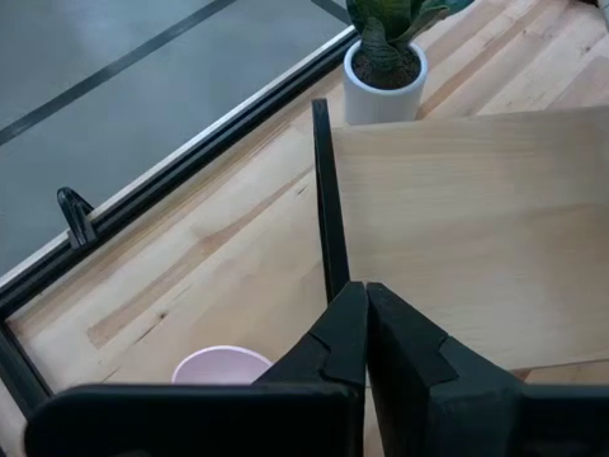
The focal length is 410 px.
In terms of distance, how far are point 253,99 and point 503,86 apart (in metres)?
0.325

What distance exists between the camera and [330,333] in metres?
0.073

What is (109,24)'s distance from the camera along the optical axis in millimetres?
2069

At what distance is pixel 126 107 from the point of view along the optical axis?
1825mm

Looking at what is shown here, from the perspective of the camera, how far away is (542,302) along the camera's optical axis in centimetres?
25.3

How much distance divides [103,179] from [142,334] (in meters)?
1.440

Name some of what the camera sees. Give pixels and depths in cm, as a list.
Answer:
- small potted plant (386,64): 43.5 cm

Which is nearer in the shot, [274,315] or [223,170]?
[274,315]

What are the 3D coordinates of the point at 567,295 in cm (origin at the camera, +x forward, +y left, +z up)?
(25.4, -17.2, -4.3)

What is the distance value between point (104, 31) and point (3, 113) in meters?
0.600

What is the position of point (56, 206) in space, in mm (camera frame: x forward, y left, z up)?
(1634, 945, 85)

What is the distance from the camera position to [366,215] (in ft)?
0.950

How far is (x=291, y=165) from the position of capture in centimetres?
48.6

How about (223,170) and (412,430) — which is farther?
(223,170)

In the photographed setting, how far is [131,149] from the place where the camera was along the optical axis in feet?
5.665

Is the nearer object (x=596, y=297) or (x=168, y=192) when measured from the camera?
(x=596, y=297)

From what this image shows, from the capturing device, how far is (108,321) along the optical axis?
0.419 metres
